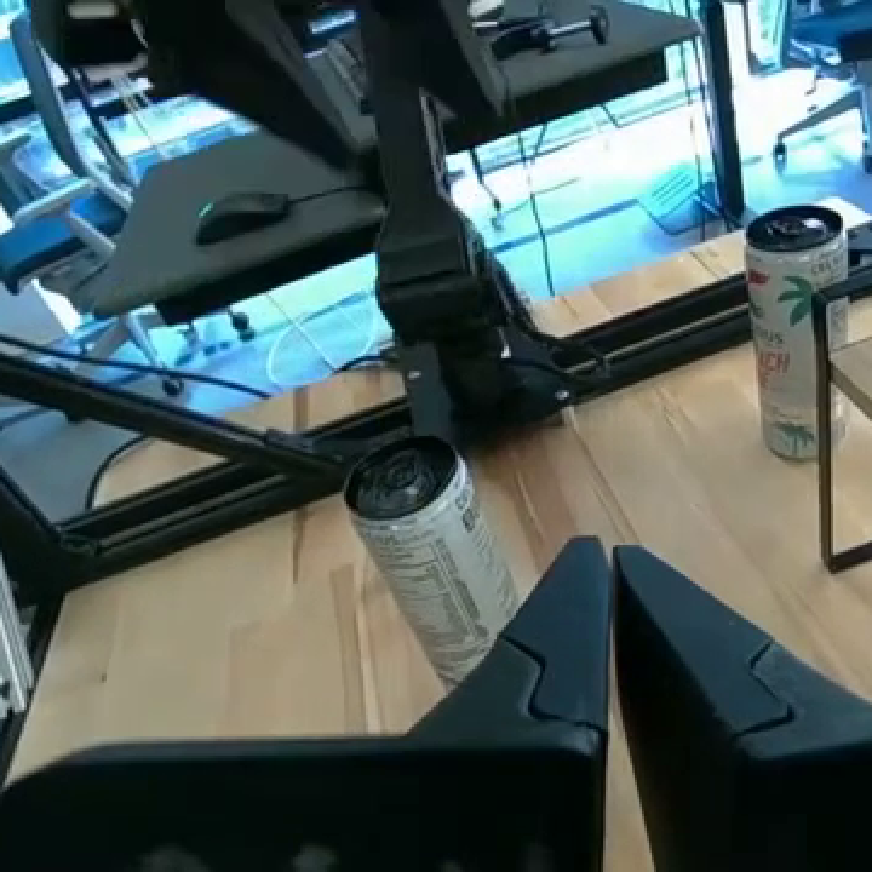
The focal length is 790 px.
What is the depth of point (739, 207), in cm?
265.1
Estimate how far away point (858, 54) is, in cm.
254.8
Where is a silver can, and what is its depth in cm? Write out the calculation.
Position in the image: (408, 492)
Endpoints: (388, 583), (487, 527)
Span in the image = √((487 − 388)² + (583 − 527)²) = 114 px
Physical span ≈ 5.1 cm
Depth = focal length × physical span ÷ span in the image = 790 × 5.1 ÷ 114 = 35.3 cm
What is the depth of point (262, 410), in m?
0.750
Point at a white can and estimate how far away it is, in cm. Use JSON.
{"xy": [795, 238], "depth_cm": 44.1}
